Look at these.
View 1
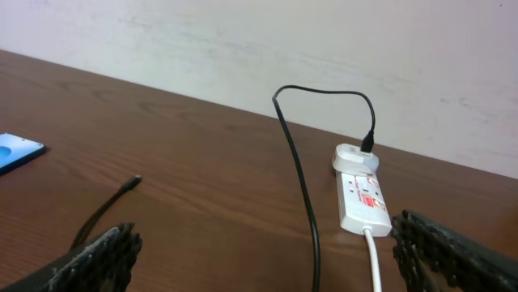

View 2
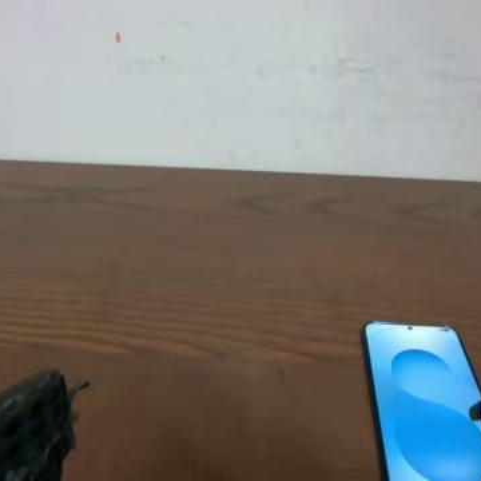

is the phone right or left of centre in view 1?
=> left
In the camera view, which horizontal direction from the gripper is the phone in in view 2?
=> right
